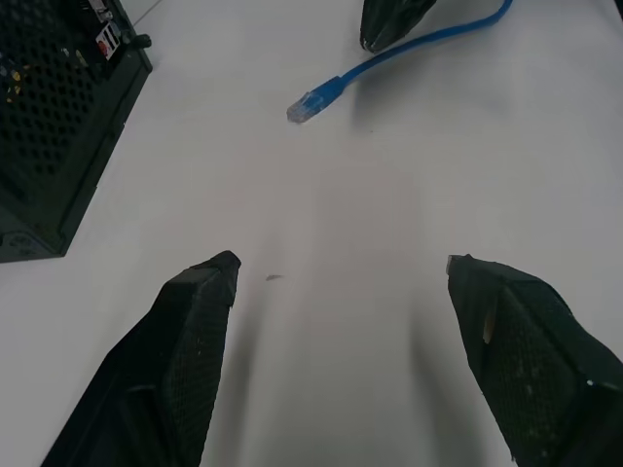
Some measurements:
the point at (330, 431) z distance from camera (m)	0.127
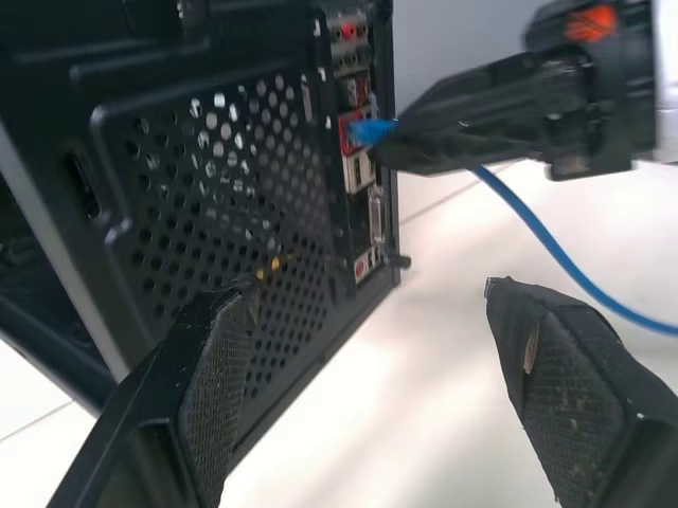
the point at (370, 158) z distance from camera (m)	0.238
